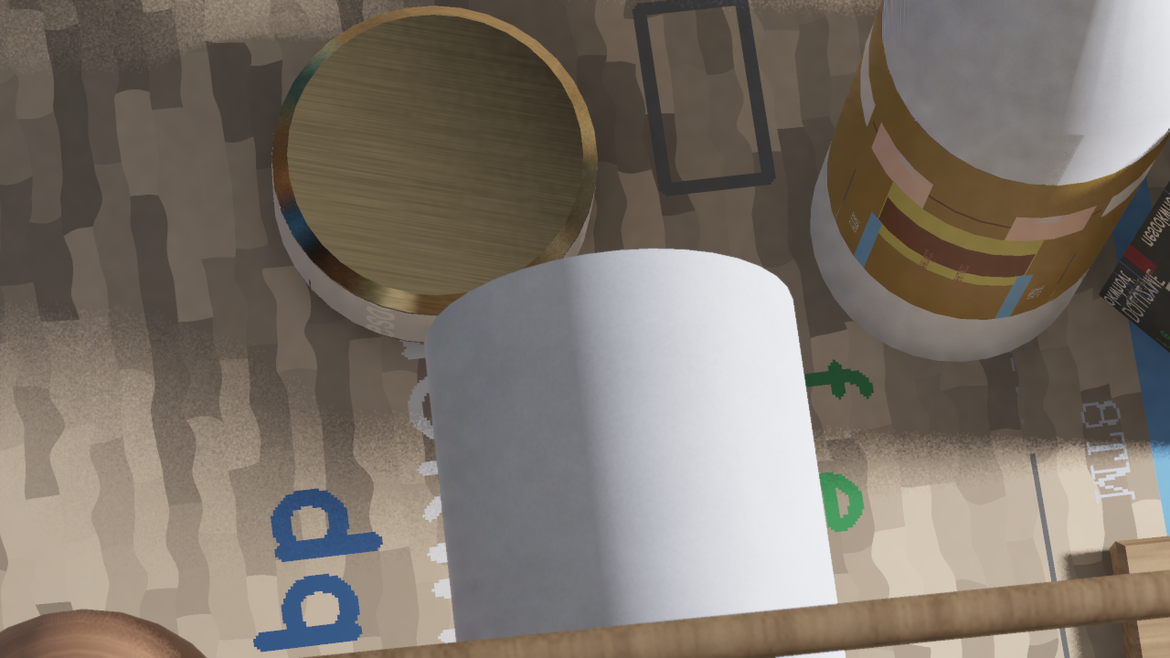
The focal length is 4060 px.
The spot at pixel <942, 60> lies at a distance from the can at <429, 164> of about 19 cm.
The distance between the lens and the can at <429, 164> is 105 cm.
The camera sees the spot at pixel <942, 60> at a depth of 91 cm.
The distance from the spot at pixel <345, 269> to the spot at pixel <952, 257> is 16 cm.
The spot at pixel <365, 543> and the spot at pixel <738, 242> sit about 13 cm from each other.
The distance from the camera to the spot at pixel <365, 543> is 106 cm.
